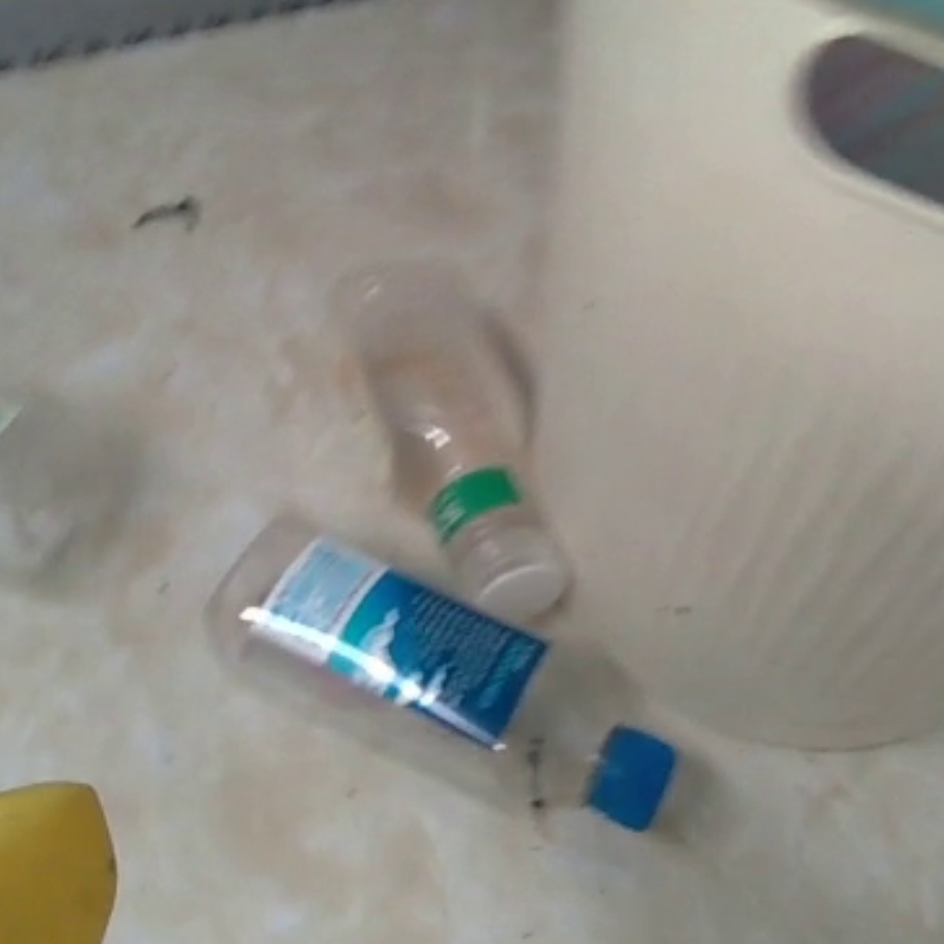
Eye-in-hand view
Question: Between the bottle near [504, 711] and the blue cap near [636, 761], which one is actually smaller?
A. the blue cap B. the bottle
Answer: A. the blue cap

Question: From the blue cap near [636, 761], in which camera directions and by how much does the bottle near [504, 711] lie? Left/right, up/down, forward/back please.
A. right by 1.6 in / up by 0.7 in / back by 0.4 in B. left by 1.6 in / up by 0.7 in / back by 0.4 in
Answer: B. left by 1.6 in / up by 0.7 in / back by 0.4 in

